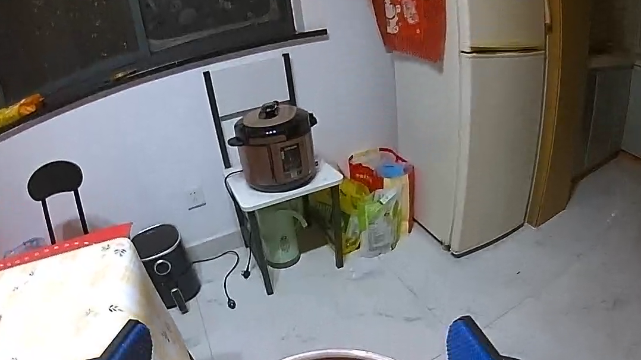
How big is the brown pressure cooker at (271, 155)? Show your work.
Real size ~ 32.0 cm
Endpoints: (271, 192), (273, 102)
Size in the image = sqrt((273 - 271)**2 + (192 - 102)**2) = 90 px
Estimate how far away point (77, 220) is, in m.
1.416
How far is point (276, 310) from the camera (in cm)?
141.1
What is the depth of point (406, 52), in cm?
130.8
